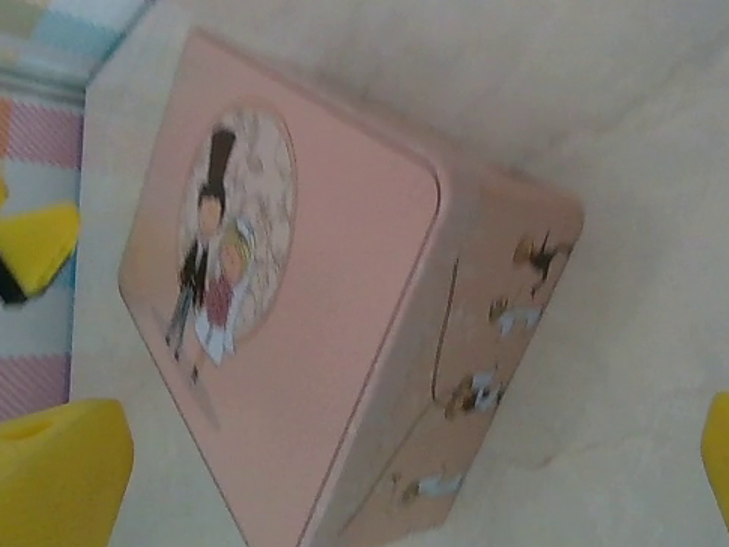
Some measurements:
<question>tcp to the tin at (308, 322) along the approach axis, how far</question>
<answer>11.4 cm or so.</answer>
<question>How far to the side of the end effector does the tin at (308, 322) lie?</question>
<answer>It comes to 3.9 cm to the left.</answer>
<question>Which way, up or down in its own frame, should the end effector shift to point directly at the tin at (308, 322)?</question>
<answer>It's down.</answer>
